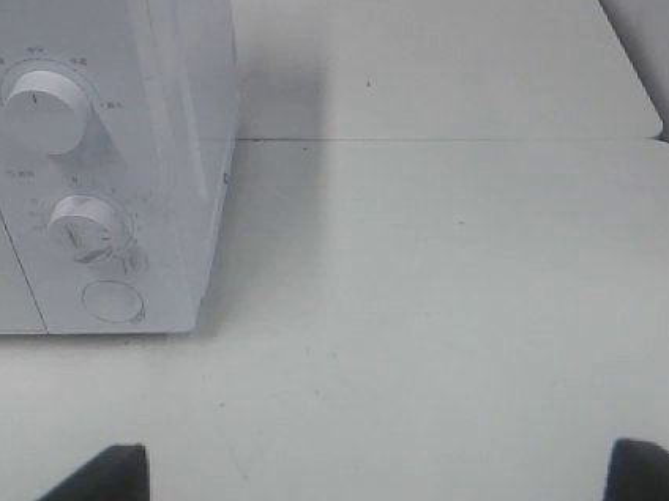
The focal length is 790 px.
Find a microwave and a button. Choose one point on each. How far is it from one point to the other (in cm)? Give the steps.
Microwave: pixel (56, 87), depth ≈ 37.6 cm
Button: pixel (112, 301), depth ≈ 48.8 cm
Offset in the image plane ≈ 10.3 cm
Depth offset = 48.8 - 37.6 = 11.2 cm
Straight-line distance = √(offset in the image plane² + depth offset²) = √(10.3² + 11.2²) = 15.2 cm
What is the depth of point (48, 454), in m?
0.463
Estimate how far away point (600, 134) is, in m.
0.720
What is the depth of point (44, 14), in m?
0.363
